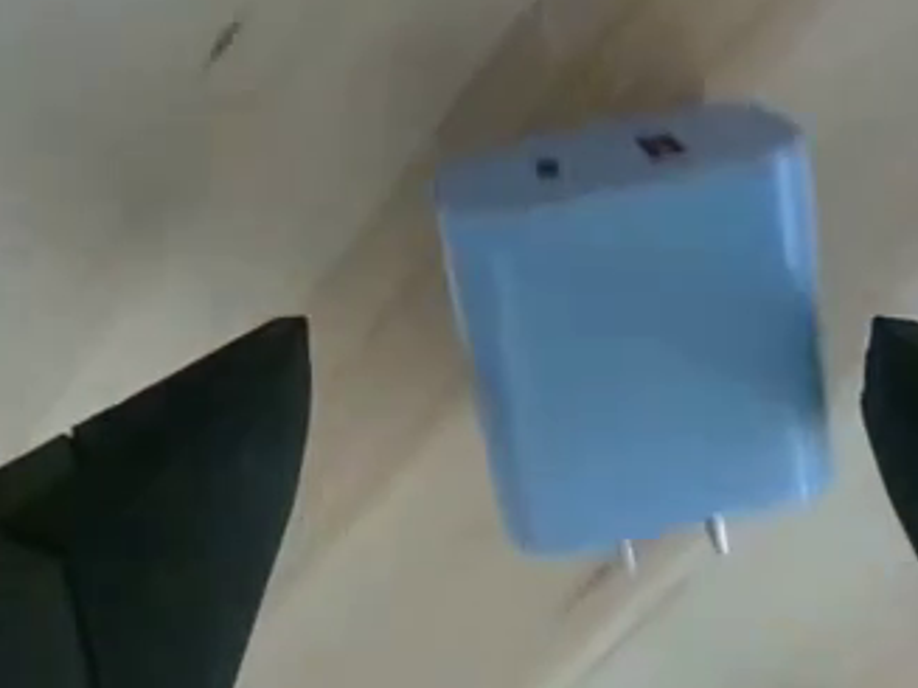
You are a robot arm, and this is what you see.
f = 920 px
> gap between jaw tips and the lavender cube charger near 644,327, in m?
0.010
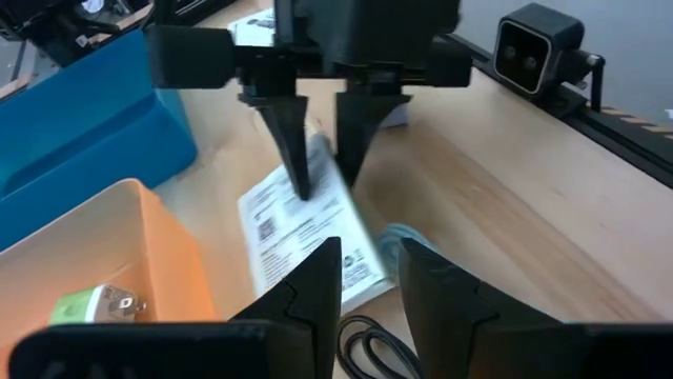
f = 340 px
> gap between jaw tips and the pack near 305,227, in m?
0.113
